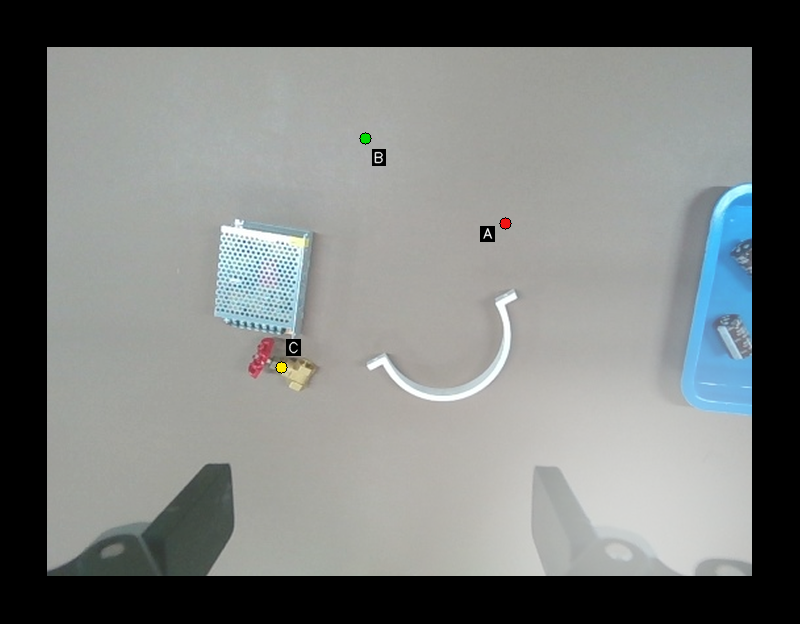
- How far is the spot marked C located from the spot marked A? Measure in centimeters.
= 32.3
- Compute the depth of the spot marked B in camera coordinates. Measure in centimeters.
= 59.1
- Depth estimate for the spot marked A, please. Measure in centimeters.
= 59.7
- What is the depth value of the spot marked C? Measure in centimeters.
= 63.6
